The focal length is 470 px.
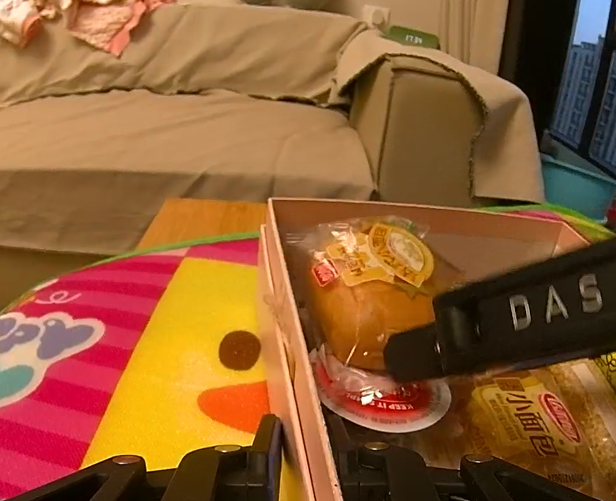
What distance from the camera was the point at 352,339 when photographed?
0.164 metres

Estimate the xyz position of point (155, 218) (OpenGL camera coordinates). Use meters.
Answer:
(-0.125, 0.028, -0.371)

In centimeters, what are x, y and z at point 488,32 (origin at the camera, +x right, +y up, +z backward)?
(43.0, 53.6, -98.0)

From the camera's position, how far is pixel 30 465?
141 mm

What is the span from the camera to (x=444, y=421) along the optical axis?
0.526 feet

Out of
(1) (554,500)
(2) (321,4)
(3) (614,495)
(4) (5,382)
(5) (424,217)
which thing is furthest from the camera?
(2) (321,4)

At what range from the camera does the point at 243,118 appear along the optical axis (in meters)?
0.964

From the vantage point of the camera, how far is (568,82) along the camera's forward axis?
3.172 meters

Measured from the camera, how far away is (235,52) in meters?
1.215

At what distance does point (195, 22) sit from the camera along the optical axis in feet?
3.880

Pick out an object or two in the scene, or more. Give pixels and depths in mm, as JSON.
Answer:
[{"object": "red-lidded round cup", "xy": [384, 402], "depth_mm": 150}, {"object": "colourful play mat", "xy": [147, 352], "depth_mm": 211}, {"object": "yellow bread pack", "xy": [547, 433], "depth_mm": 150}]

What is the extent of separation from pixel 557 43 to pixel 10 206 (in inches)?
53.00

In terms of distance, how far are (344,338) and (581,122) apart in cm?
368.1

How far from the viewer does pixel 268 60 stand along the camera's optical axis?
4.014 ft

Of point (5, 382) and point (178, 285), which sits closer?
point (5, 382)

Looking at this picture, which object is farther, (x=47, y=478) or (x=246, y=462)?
(x=47, y=478)

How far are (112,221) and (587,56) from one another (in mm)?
3574

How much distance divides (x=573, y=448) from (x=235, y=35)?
1.293 m
